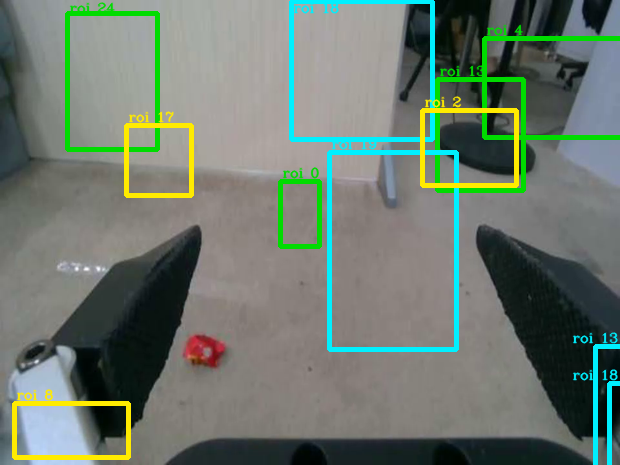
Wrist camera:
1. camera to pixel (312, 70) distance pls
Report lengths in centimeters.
95.7cm
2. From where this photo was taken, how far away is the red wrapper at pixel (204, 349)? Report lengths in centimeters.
56.5cm
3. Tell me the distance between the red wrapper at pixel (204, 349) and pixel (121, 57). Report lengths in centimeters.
79.0cm
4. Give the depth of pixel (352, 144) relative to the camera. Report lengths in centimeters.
105.9cm
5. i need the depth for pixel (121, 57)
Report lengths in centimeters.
96.2cm
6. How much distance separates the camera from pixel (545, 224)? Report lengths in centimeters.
96.2cm
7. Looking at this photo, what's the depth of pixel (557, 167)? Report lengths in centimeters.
129.1cm
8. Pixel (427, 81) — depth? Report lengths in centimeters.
226.6cm
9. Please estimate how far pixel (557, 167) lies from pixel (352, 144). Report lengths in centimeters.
90.6cm
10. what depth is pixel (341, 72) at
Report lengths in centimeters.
95.5cm
